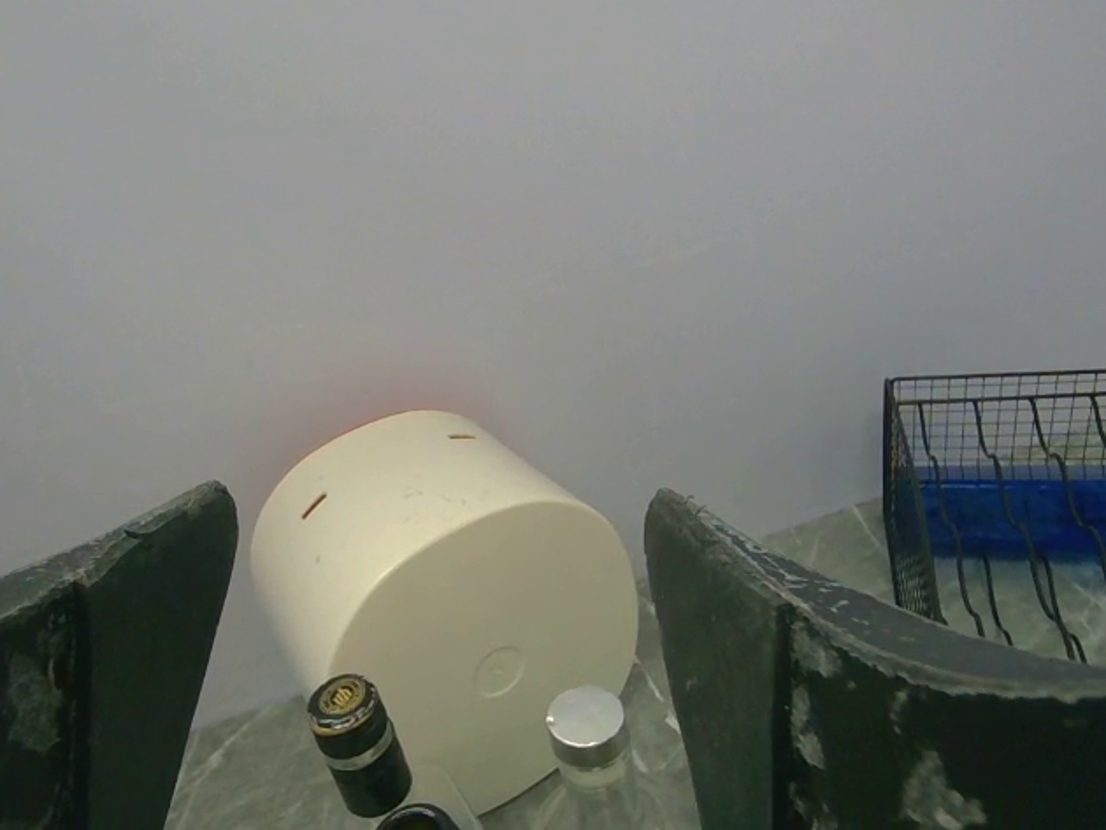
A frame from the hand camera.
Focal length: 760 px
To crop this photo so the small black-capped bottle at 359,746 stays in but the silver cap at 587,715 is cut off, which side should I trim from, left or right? Right
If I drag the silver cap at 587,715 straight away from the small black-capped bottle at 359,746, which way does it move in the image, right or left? Right
